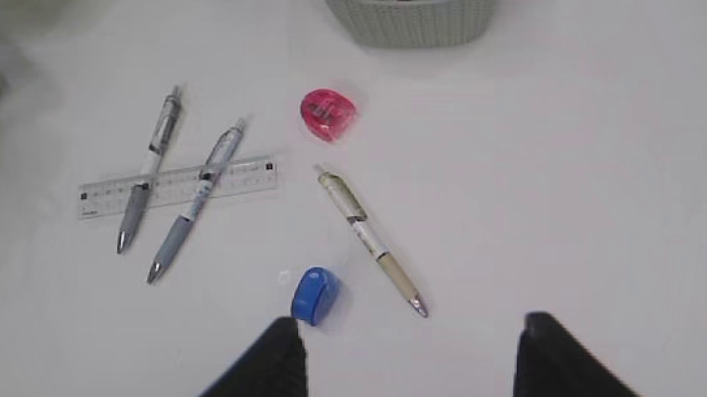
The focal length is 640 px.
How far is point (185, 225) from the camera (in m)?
0.497
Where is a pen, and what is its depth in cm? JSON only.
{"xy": [335, 185], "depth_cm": 49.4}
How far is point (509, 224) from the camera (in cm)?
47.5
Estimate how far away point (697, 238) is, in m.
0.455
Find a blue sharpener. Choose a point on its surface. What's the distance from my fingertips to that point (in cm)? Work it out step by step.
Where the fingertips would meet: pixel (407, 333), depth ≈ 12.1 cm
Blue sharpener: pixel (317, 292), depth ≈ 43.7 cm
Forward = object depth - fingertip depth = 43.7 - 12.1 = 31.6 cm
Right of the fingertips ≈ -6.5 cm
Down from the fingertips ≈ 3.8 cm
Distance = √(forward² + right² + down²) = √(31.6² + (-6.5)² + 3.8²) = 32.5 cm
